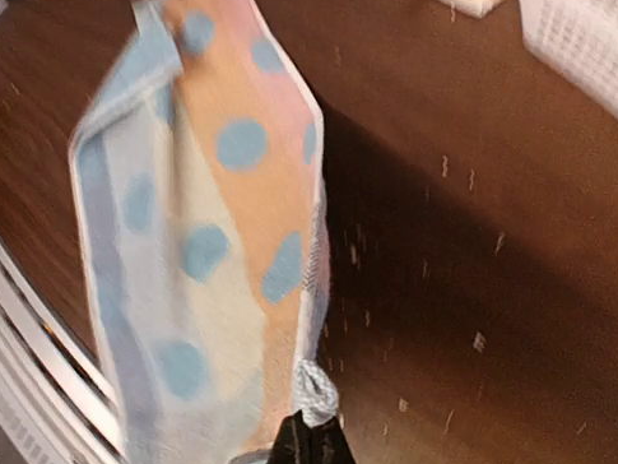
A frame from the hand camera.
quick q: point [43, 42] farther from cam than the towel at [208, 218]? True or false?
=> True
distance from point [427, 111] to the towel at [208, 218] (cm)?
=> 18.4 cm
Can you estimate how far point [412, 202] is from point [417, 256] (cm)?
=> 3.9 cm
